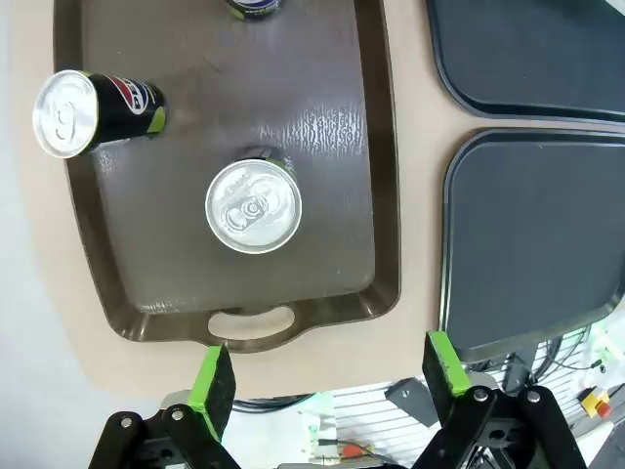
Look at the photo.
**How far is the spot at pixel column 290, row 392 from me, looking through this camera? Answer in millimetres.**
376 millimetres.

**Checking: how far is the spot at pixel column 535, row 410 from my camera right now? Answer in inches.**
3.2 inches.

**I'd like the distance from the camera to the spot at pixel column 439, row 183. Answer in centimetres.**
31.2 centimetres.

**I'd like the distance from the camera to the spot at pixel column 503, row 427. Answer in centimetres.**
8.5 centimetres.

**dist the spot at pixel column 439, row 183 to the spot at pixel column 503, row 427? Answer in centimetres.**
25.9 centimetres.

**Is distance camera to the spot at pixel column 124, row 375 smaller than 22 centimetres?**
No.

